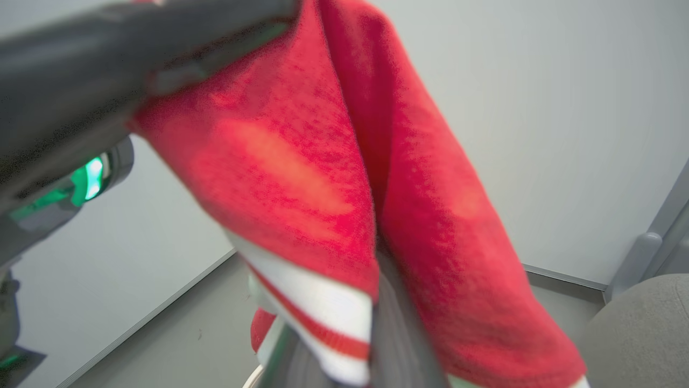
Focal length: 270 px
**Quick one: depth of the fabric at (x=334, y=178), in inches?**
~2.2 inches.

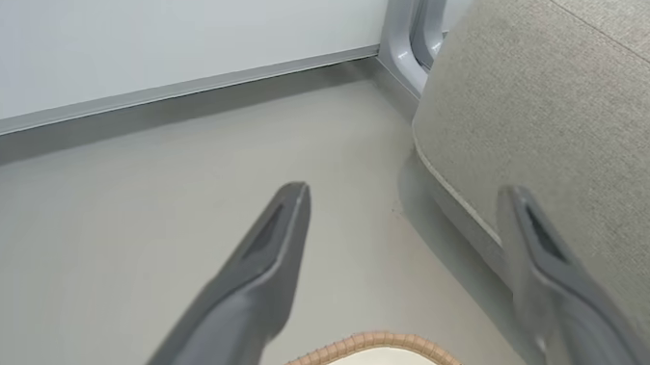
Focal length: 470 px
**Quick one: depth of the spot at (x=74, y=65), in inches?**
~20.9 inches.

